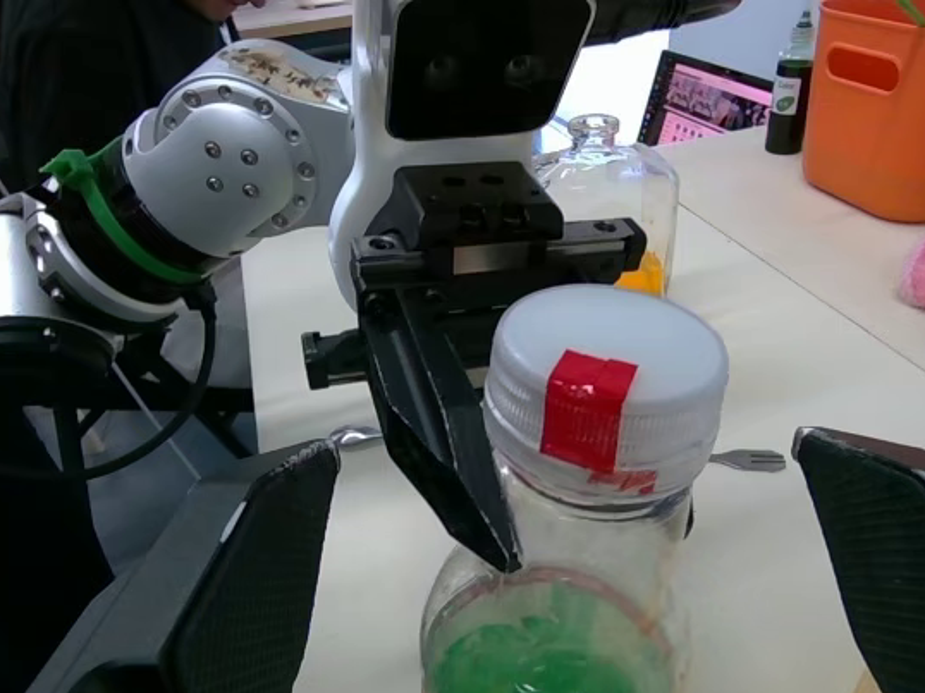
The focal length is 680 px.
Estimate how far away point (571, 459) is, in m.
0.093
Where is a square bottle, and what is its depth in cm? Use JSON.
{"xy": [599, 171], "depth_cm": 38.3}
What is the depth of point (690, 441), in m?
0.092
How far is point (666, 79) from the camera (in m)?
1.095
